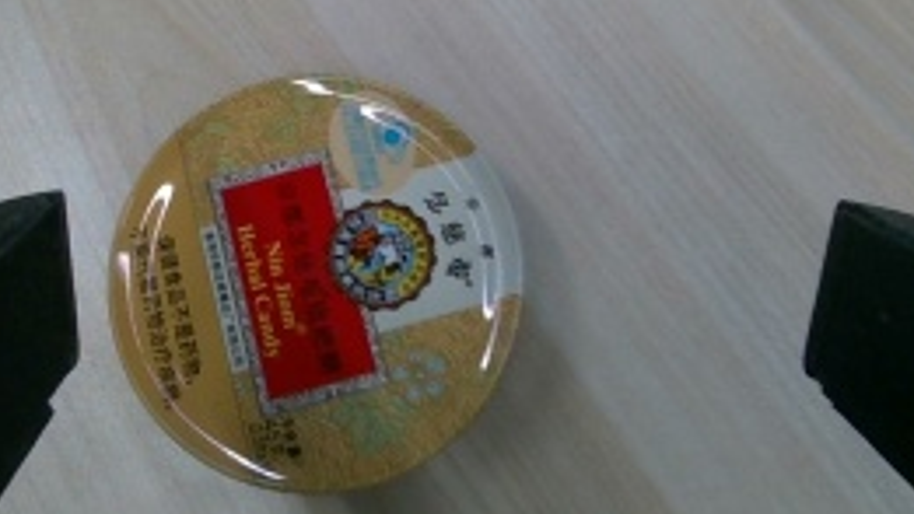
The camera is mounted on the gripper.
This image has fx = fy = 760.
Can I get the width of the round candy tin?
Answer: approximately 6.7 cm
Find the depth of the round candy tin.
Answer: approximately 12.5 cm
